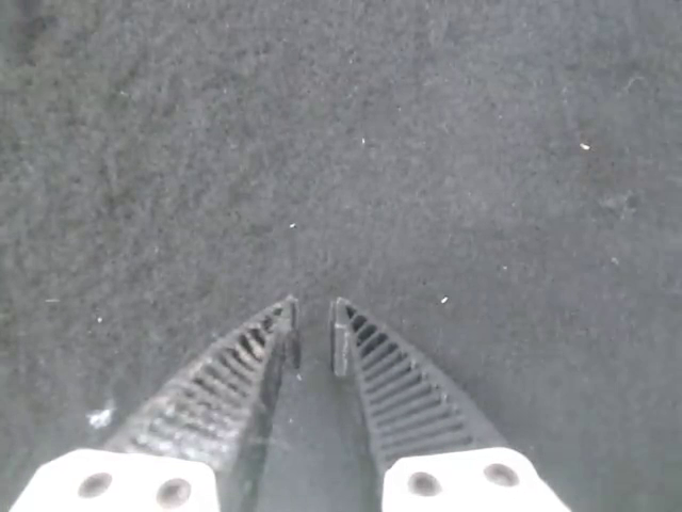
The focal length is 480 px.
Query: What's the range from the camera to the spot at pixel (455, 105)? Use millimetres. Reply in plain English.
Result: About 151 mm from the camera.
Query: What's the range from the camera to the spot at pixel (489, 85)? Use millimetres. Reply in plain English.
Result: About 151 mm from the camera.
Query: What's the range from the camera to the spot at pixel (350, 235)? Use millimetres. Reply in plain English.
Result: About 143 mm from the camera.
Query: What's the range from the camera to the spot at pixel (87, 28)? Use millimetres. Reply in plain English.
Result: About 157 mm from the camera.
Query: What's the range from the camera to the spot at pixel (377, 230)? Use millimetres. Reply in plain English.
Result: About 143 mm from the camera.
Query: What's the range from the camera to the spot at pixel (440, 139)? Use millimetres. Reply in plain English.
Result: About 150 mm from the camera.
Query: need distance the spot at pixel (87, 28) to the spot at pixel (377, 230)
Use millimetres. Reply in plain English.
Result: Close to 115 mm.
